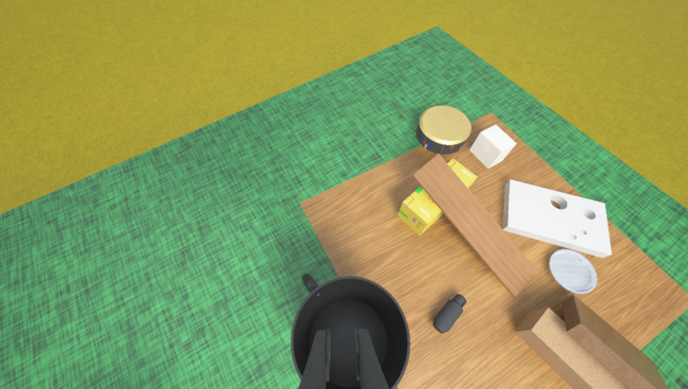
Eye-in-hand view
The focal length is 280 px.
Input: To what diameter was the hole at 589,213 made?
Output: 0.017 meters
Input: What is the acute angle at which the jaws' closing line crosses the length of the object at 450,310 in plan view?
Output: 44 degrees
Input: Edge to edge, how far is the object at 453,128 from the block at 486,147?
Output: 0.012 meters
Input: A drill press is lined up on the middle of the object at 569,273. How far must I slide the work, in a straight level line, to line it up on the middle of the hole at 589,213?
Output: 0.093 meters
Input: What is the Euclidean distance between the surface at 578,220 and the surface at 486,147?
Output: 0.161 meters
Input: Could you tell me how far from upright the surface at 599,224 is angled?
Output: 90 degrees
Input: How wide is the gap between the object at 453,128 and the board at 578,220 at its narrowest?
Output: 0.089 meters
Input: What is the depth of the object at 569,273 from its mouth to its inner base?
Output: 0.007 meters
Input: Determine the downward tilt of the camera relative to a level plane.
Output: 61 degrees
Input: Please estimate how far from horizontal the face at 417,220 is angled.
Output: 89 degrees
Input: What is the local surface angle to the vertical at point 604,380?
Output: 90 degrees
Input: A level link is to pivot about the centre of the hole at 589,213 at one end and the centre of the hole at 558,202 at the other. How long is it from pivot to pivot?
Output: 0.041 meters
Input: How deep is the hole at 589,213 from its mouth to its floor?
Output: 0.012 meters
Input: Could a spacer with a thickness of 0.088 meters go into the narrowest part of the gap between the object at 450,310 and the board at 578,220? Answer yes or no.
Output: yes
